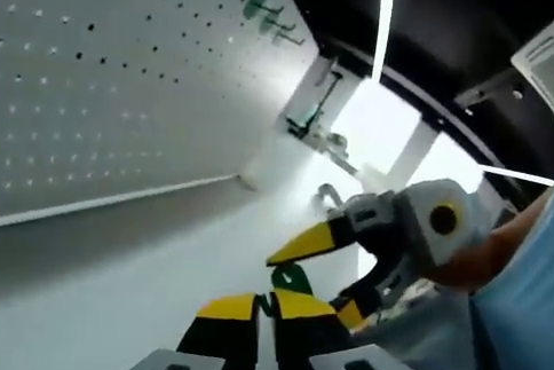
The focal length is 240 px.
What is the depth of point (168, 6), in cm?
17.7
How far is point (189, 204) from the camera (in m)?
0.394
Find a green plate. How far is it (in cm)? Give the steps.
Location: (289, 276)
Edge pixels: (271, 273), (308, 279)
Span in pixels = √((308 − 271)² + (279 − 273)²) = 37 px
Physical span ≈ 2.4 cm
Depth = focal length × physical span / span in pixels = 240 × 2.4 / 37 = 15.6 cm
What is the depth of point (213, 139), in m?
0.412
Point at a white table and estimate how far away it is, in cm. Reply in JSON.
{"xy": [119, 289], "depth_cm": 19.3}
